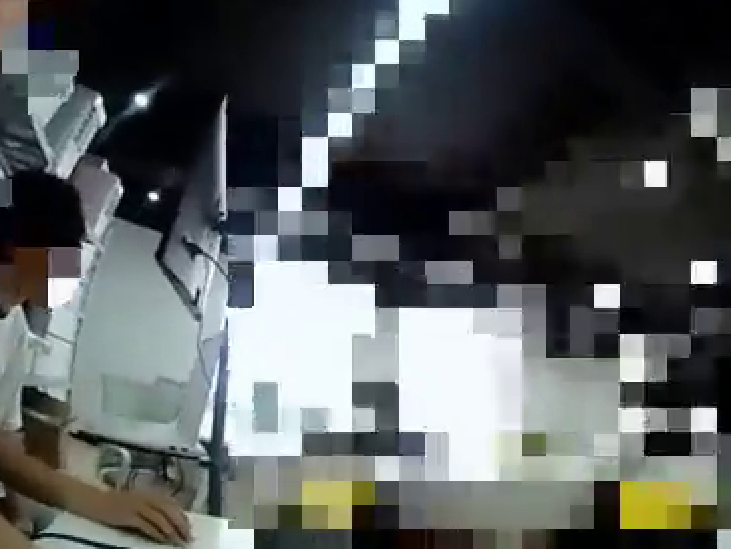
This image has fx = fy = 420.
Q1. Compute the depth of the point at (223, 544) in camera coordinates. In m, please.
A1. about 0.505 metres

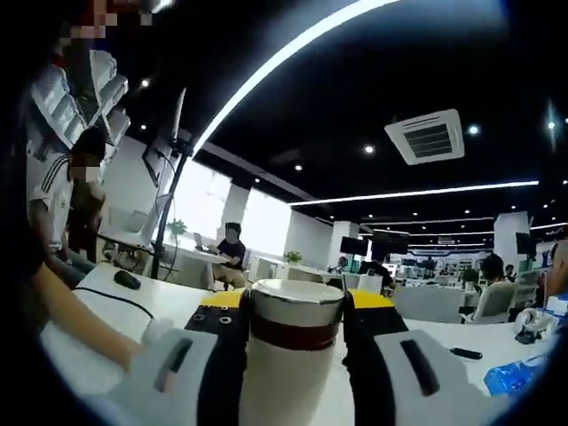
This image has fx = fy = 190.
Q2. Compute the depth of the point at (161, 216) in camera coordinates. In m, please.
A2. about 0.730 metres

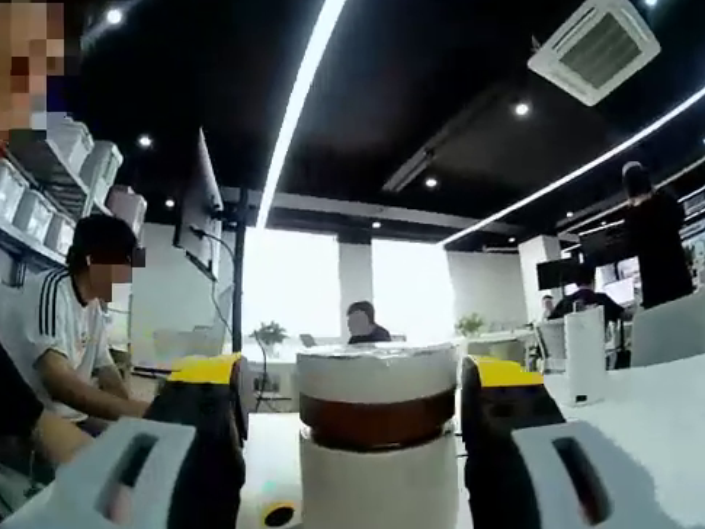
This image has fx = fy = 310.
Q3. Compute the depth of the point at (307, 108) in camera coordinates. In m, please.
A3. about 2.555 metres

